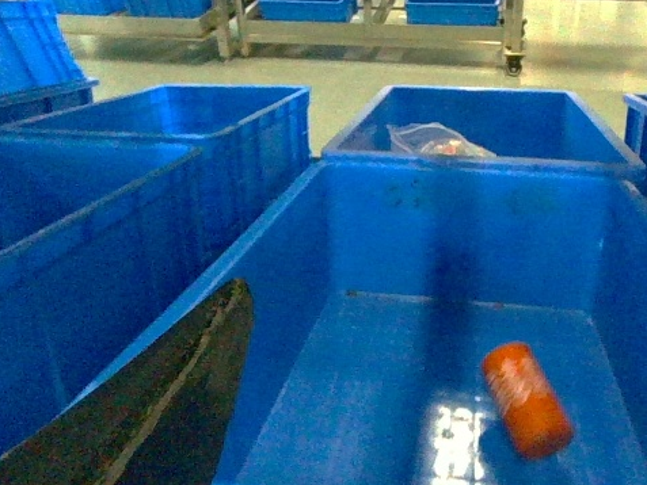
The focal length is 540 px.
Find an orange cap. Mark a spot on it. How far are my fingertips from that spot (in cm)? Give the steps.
Where the fingertips would meet: pixel (441, 326), depth ≈ 10.1 cm
Orange cap: pixel (526, 398), depth ≈ 42.4 cm
Ahead = object depth − fingertip depth = 42.4 − 10.1 = 32.3 cm
Right of the fingertips ≈ 9.6 cm
Down from the fingertips ≈ 13.0 cm
Distance = √(ahead² + right² + down²) = √(32.3² + 9.6² + 13.0²) = 36.1 cm
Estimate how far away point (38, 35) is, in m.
1.01
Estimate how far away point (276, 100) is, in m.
1.07
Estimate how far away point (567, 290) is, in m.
0.60
